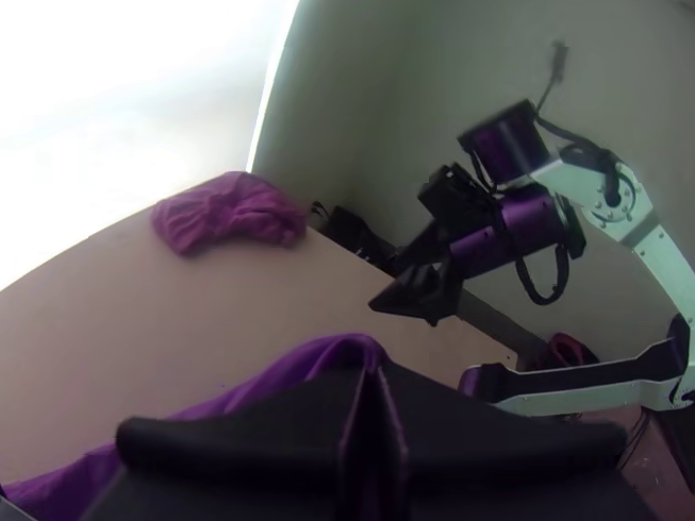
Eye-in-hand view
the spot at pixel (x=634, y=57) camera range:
97.4 cm
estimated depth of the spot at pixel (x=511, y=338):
176.2 cm
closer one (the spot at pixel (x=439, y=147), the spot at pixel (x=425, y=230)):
the spot at pixel (x=425, y=230)
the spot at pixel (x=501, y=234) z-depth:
30.5 cm
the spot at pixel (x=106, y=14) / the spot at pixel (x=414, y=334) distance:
89.1 cm
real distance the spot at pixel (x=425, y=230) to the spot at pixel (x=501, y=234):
11.3 cm
